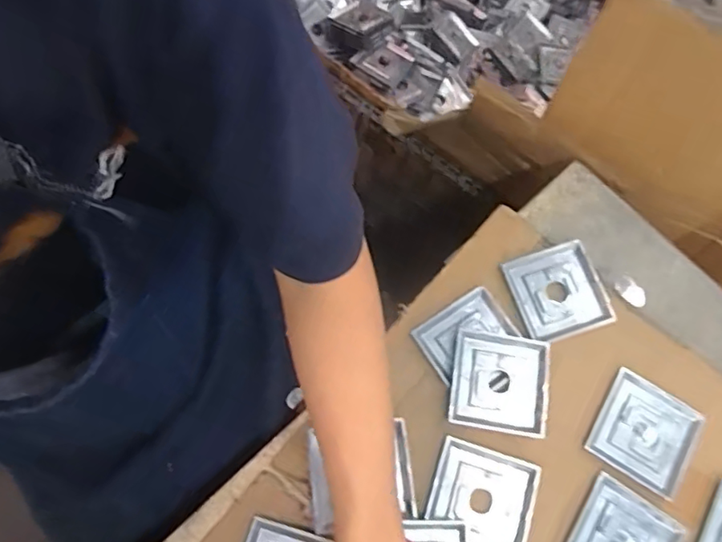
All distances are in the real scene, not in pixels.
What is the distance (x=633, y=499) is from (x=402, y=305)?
27.7cm

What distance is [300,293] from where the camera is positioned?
382 mm

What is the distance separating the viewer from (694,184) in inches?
26.48

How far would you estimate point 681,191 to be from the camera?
2.253 ft

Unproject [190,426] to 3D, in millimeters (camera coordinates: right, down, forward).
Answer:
(-159, 144, 516)

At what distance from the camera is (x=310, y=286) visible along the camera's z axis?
0.380m

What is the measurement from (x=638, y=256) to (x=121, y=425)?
0.543 m

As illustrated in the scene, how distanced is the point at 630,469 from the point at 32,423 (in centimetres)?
55.1

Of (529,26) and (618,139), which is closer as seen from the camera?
(618,139)

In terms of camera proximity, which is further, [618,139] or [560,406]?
[618,139]

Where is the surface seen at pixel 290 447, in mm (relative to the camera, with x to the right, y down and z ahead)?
(-64, 162, 507)

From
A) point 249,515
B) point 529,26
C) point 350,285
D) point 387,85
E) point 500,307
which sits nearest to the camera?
point 350,285

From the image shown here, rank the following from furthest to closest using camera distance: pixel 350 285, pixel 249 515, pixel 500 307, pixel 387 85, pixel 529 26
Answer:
pixel 529 26 > pixel 387 85 > pixel 500 307 > pixel 249 515 > pixel 350 285

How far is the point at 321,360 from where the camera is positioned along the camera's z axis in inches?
15.06

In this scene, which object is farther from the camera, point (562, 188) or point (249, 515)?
point (562, 188)

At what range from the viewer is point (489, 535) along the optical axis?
0.491 meters

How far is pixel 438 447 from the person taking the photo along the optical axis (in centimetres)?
51.2

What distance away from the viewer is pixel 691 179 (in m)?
0.671

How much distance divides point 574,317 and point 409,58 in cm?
62.5

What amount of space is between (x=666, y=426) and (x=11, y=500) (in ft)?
4.023

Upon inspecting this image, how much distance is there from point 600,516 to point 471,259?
10.51 inches

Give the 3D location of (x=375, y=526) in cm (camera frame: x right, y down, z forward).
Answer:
(1.0, 17.6, 38.2)

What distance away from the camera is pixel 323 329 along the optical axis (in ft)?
1.251
